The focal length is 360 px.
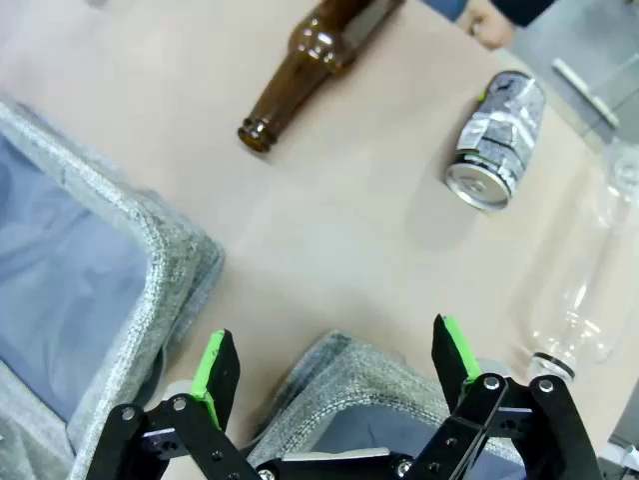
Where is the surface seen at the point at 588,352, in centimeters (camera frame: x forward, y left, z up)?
(28.0, -26.5, -10.4)

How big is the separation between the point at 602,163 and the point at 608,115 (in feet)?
5.501

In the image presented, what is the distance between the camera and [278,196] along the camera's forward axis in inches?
10.05

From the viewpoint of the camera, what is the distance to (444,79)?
0.923ft

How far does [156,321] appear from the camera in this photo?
5.86 inches

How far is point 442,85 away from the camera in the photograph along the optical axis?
11.04 inches

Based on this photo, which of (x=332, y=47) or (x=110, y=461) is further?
(x=332, y=47)

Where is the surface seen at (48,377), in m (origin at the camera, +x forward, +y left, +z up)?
(0.214, 0.210, -0.101)

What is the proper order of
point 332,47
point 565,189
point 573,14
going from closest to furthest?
point 332,47 < point 565,189 < point 573,14

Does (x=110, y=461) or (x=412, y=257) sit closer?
(x=110, y=461)

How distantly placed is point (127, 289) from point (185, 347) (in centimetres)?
5.7

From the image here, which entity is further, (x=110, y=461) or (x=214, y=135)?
(x=214, y=135)

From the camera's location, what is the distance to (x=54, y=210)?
226 millimetres

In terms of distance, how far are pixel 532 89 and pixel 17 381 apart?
48.1 cm

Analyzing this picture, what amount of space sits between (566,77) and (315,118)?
1.826 m

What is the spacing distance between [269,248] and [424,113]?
0.165m

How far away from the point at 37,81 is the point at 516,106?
16.30 inches

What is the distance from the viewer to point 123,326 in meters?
0.224

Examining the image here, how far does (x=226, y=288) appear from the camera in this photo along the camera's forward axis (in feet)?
0.805

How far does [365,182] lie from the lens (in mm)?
264

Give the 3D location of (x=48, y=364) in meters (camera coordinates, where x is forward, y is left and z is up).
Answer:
(0.215, 0.209, -0.090)

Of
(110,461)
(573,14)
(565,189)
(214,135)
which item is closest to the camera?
(110,461)

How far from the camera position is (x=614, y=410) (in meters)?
0.282
